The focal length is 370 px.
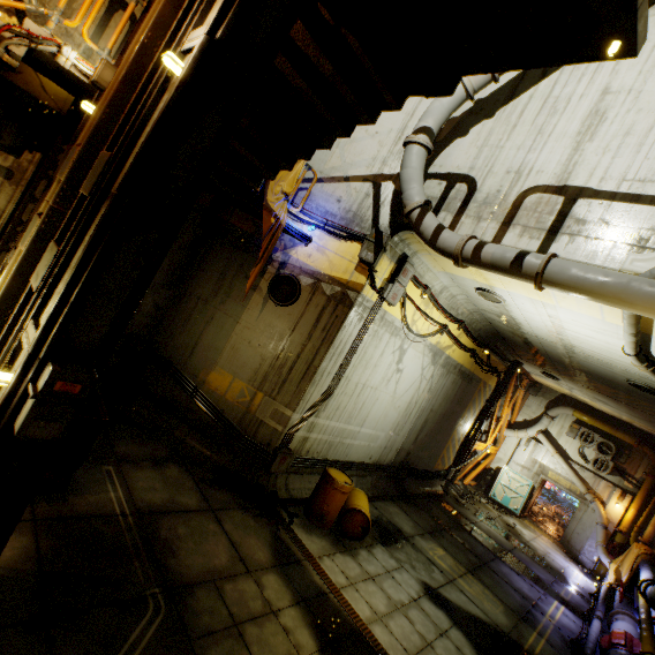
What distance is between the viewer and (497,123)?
788 centimetres

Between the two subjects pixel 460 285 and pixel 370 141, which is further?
pixel 460 285

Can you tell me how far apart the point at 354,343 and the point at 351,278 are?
165 cm

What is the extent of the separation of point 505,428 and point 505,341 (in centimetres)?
872

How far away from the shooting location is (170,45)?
373cm

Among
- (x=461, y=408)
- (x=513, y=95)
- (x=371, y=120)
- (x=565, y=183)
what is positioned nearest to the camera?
(x=371, y=120)

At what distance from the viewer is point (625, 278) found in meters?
5.14

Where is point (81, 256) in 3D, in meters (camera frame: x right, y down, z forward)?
(-2.03, -0.59, 3.03)

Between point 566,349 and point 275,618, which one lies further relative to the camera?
point 566,349

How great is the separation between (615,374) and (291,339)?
986 cm

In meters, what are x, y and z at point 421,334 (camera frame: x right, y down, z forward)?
(2.91, 0.22, 11.43)

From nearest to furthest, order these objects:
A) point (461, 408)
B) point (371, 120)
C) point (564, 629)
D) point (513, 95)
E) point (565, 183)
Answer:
point (371, 120)
point (565, 183)
point (513, 95)
point (564, 629)
point (461, 408)

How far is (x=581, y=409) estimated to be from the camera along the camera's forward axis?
1987cm

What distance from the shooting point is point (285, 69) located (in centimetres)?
508

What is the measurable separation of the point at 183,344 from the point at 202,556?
4884 mm

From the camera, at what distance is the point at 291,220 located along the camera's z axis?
30.1 ft

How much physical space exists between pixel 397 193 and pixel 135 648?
9.18 meters

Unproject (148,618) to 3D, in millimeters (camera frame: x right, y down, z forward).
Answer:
(-2277, 3691, 4798)

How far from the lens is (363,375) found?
10.2 meters

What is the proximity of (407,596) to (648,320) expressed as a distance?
7.33 m

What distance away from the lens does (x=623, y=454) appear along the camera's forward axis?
1845cm

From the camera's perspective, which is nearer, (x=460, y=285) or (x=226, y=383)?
(x=226, y=383)

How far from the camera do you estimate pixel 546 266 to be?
19.1ft
